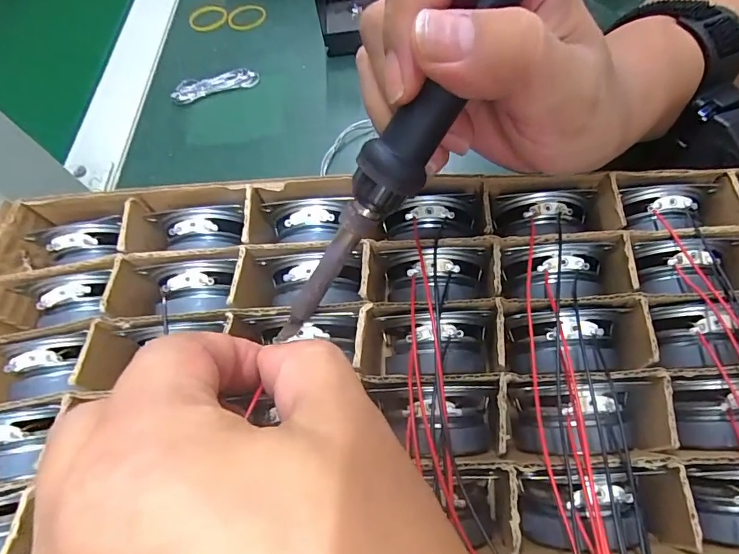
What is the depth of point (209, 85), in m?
0.324
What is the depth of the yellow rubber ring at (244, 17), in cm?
37.5
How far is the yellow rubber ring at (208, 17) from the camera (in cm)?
37.9
